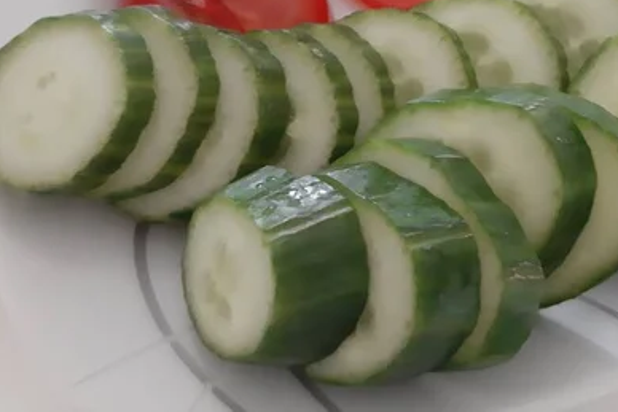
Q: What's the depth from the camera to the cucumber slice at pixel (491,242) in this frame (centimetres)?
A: 28.8
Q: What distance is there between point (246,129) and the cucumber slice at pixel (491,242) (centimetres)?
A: 5.8
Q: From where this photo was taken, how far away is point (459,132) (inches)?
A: 11.9
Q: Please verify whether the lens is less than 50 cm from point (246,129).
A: Yep.
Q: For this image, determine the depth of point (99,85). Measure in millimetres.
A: 308
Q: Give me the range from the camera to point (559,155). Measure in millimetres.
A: 295
